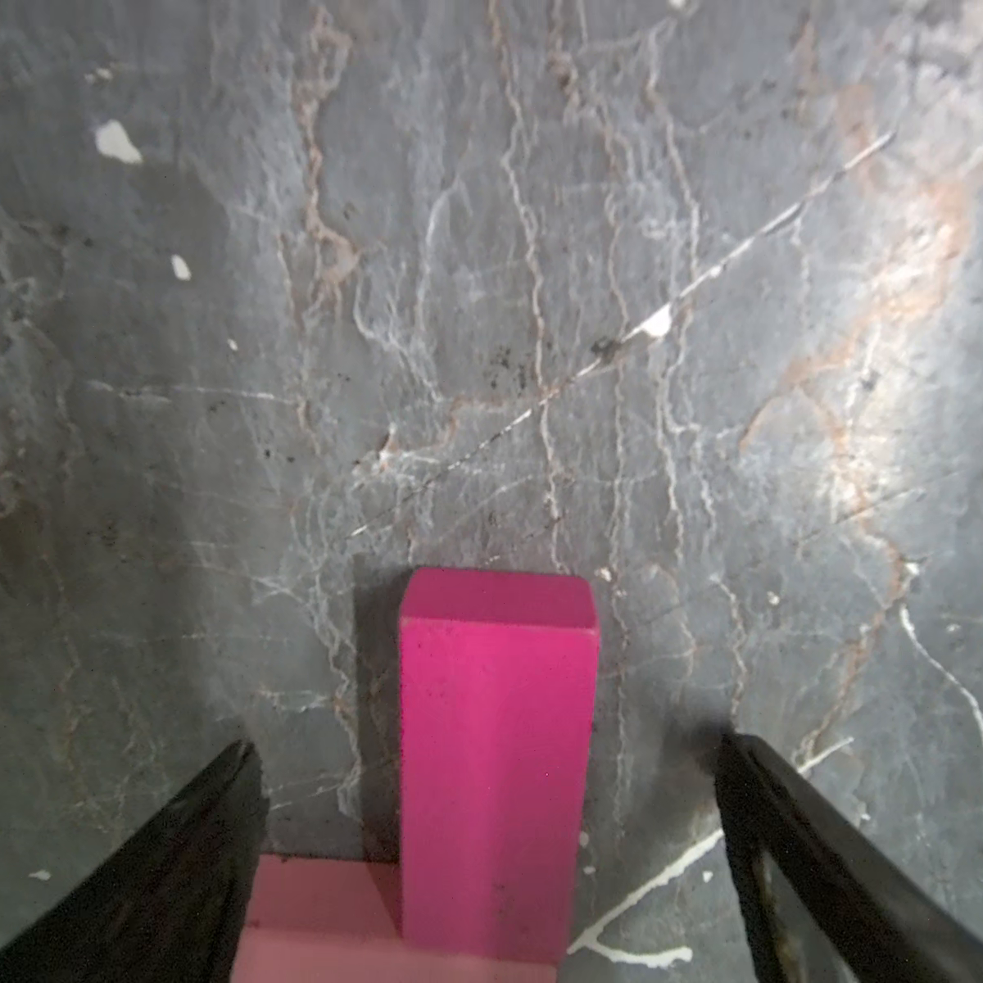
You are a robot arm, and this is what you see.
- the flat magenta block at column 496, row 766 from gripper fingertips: 1.6 cm.
